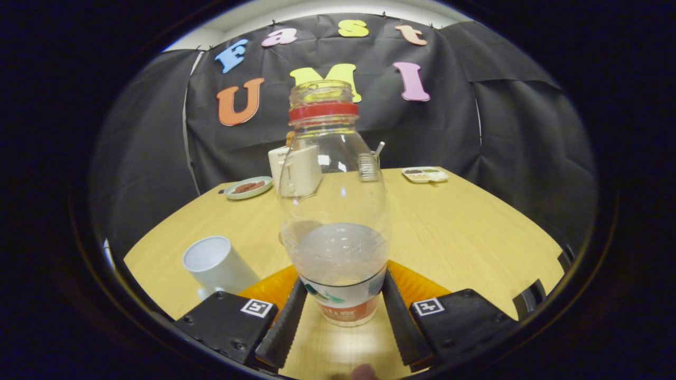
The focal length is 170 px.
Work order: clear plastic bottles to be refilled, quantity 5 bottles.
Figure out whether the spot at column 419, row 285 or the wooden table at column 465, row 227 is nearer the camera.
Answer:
the spot at column 419, row 285
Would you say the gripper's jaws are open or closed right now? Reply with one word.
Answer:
Open
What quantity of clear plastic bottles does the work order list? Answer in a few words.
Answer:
5 bottles
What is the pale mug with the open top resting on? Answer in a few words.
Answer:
the wooden table
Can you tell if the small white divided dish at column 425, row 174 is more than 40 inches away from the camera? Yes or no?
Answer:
no
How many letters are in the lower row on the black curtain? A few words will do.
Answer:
three letters
